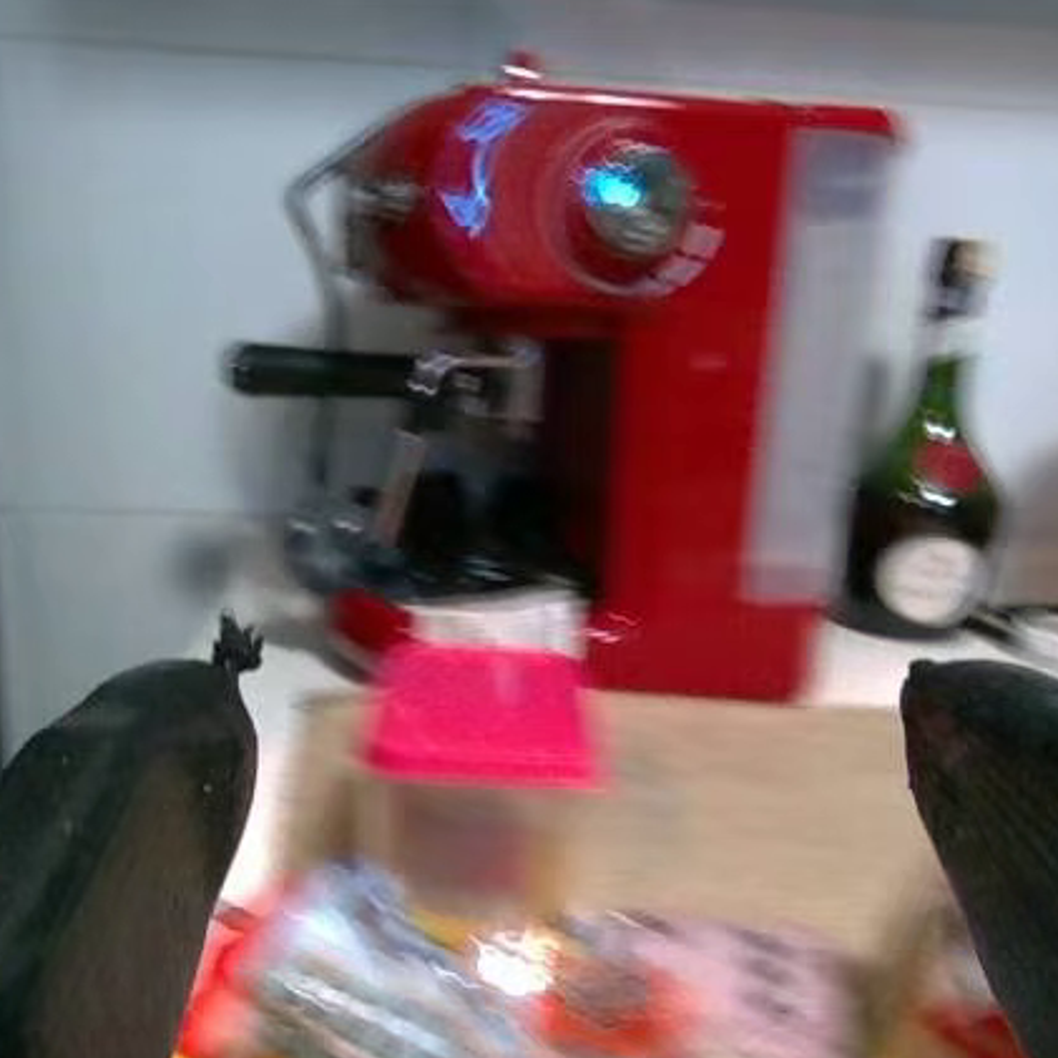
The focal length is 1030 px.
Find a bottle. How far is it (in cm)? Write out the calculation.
Pixel: (918, 576)
Endpoints: (906, 635), (968, 243)
Span in pixels = sqrt((968 - 906)^2 + (635 - 243)^2) = 397 px
Actual span ≈ 23.1 cm
Depth = focal length * actual span / span in pixels = 1030 * 23.1 / 397 = 59.9 cm
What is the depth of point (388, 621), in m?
0.491
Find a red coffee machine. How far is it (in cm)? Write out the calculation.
Pixel: (644, 262)
Endpoints: (516, 598), (583, 85)
Span in pixels = sqrt((583 - 516)^2 + (598 - 85)^2) = 517 px
Actual span ≈ 22.8 cm
Depth = focal length * actual span / span in pixels = 1030 * 22.8 / 517 = 45.4 cm
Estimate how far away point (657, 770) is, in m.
0.414
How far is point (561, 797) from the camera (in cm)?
26.9
